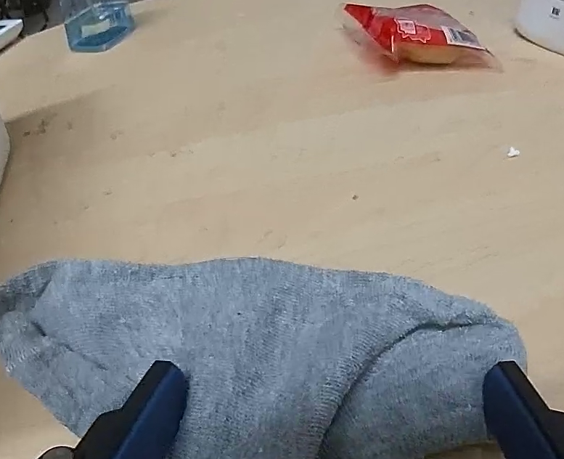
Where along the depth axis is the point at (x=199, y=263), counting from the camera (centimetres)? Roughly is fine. I'd estimate 15 centimetres.
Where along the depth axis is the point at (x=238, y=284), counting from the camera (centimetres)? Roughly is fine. I'd estimate 14 centimetres.
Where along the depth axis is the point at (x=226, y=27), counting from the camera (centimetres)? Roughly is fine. I'd estimate 28 centimetres.
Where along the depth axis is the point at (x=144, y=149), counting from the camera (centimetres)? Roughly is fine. I'd estimate 20 centimetres.
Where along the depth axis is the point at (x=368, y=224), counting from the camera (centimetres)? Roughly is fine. I'd estimate 16 centimetres.
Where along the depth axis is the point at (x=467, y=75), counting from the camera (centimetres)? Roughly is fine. I'd estimate 23 centimetres.
